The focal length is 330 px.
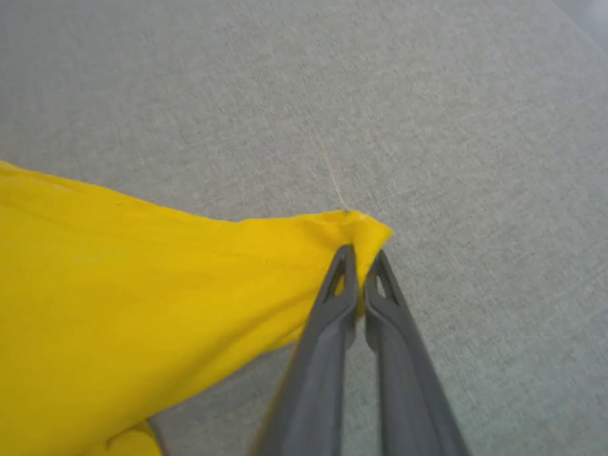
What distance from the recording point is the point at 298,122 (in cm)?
17.5

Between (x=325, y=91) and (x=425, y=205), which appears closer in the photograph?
(x=425, y=205)

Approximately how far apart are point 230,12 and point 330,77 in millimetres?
81

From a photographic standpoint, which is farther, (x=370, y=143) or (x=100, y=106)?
(x=100, y=106)

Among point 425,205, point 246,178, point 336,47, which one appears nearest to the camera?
point 425,205

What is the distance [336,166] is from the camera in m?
0.16

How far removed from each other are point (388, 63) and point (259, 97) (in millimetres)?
77

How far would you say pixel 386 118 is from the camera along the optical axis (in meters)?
0.17

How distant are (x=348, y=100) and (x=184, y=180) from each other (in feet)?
0.31

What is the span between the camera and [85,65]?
20.4 cm

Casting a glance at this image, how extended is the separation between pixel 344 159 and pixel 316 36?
93 mm

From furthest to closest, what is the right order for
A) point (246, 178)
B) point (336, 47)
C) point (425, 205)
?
point (336, 47) → point (246, 178) → point (425, 205)

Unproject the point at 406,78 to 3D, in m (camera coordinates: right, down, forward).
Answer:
(0.058, -0.085, 0.176)

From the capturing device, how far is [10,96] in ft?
0.70

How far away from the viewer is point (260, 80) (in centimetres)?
19.1

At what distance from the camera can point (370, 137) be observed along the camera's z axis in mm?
164

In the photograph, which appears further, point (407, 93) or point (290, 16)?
point (290, 16)

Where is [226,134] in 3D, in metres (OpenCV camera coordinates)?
(-0.040, -0.050, 0.178)

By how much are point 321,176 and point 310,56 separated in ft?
0.28

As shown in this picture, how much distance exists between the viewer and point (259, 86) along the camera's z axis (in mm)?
189

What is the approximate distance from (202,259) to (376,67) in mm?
141

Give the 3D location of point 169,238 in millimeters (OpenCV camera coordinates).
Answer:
(-60, 5, 156)

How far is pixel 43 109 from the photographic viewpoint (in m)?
0.20
